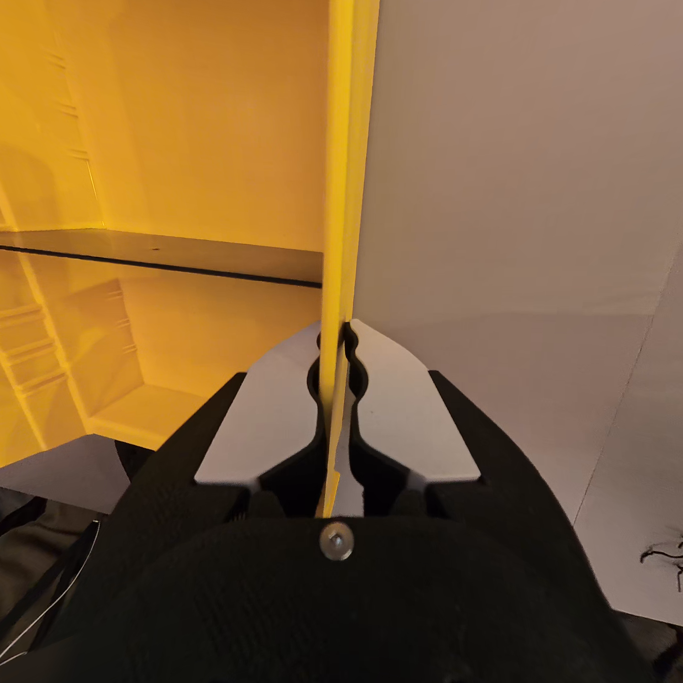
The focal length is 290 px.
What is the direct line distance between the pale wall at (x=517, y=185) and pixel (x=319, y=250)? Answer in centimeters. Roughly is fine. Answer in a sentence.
Taking depth into account, the pale wall at (x=517, y=185) and pixel (x=319, y=250) are 10 cm apart.
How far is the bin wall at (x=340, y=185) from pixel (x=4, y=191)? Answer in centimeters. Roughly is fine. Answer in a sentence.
The estimated distance from pixel (x=4, y=191) to the bin wall at (x=340, y=185) is 20 cm.
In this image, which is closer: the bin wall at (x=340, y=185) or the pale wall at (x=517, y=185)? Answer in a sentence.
Of the bin wall at (x=340, y=185) and the pale wall at (x=517, y=185), the camera is closer to the bin wall.
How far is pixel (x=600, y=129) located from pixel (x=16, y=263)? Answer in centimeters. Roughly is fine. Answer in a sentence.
A straight line from pixel (x=600, y=129) to pixel (x=16, y=263) would be 30 cm long.
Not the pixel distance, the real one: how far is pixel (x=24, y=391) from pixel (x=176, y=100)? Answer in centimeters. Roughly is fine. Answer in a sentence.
The vector from pixel (x=24, y=391) to pixel (x=176, y=100) has a length of 19 cm.
